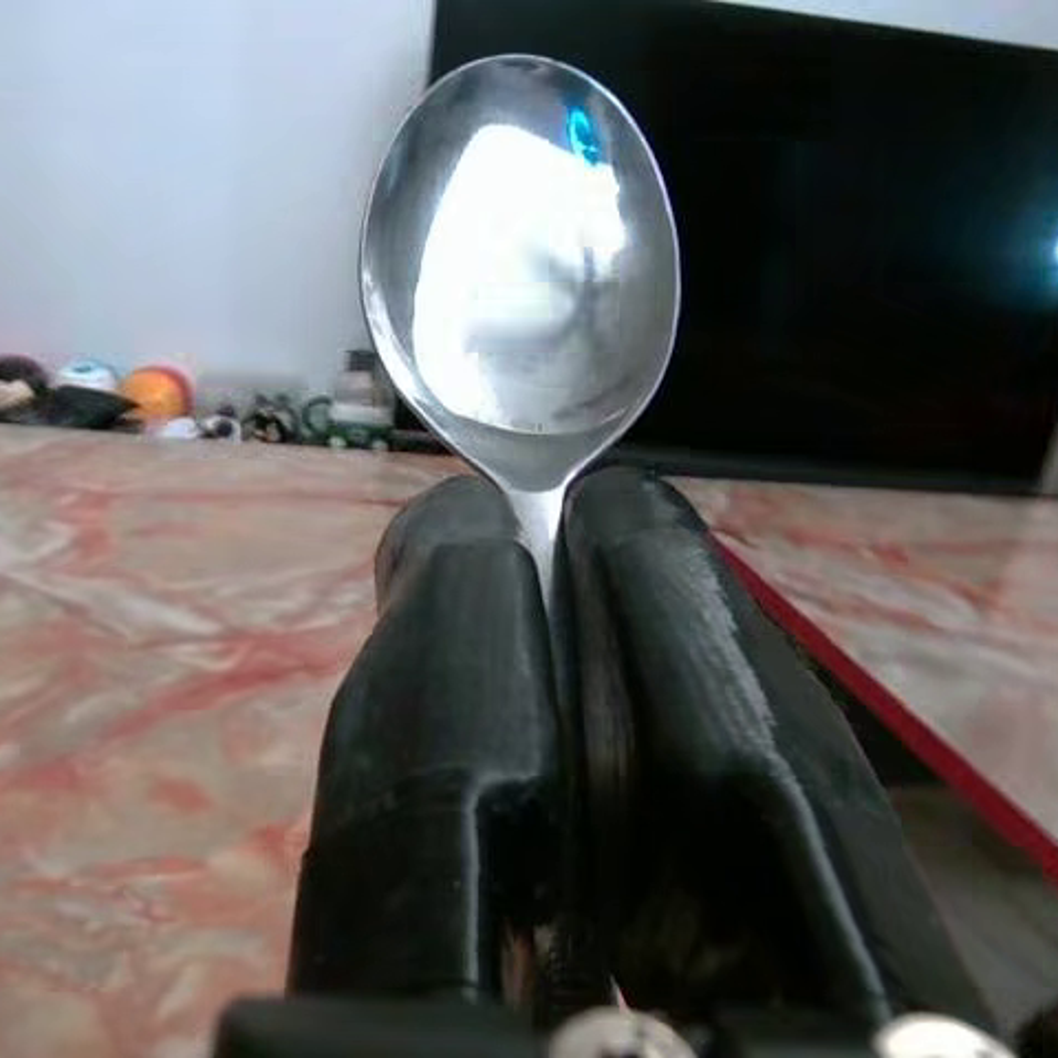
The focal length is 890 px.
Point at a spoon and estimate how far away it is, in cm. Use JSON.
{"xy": [519, 254], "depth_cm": 11.1}
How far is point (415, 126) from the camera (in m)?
0.11
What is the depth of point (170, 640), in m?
0.49
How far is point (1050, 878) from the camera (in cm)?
39.0
